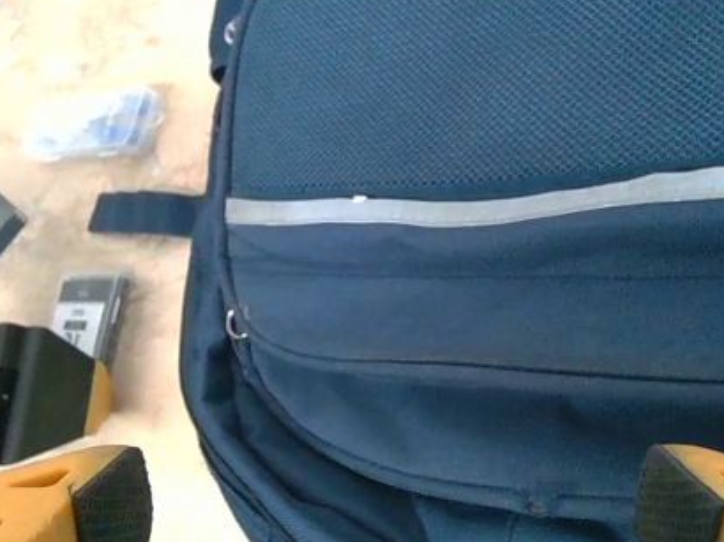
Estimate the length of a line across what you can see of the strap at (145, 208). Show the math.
True size ~ 2.4 cm
Endpoints: (144, 233), (146, 191)
Size in pixels = sqrt((146 - 144)**2 + (233 - 191)**2) = 42 px
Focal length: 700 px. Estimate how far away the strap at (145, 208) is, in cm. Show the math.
Distance = focal length * true size / size in pixels = 700 * 2.4 / 42 = 40.0 cm
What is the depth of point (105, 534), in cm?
8.2
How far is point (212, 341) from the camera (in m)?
0.26
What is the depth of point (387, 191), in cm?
21.5
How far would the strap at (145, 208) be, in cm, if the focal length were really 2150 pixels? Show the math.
Distance = focal length * true size / size in pixels = 2150 * 2.4 / 42 = 122.9 cm
